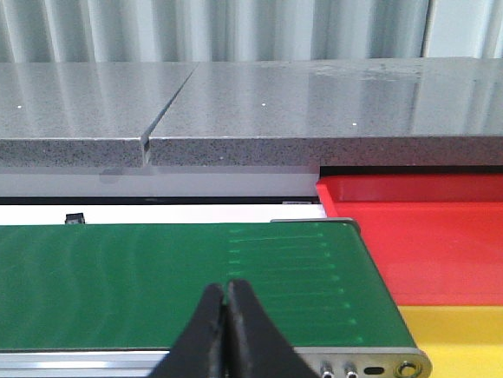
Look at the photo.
Q1. Suppose the lens faces north horizontally: is the red tray at pixel (433, 228) more to the west or east of the image centre?
A1. East

Q2. Suppose two copies of the red tray at pixel (433, 228) slid sideways at the same speed in opposite directions. Which way, left or right, is the one that exits the photo last going?
A2. Left

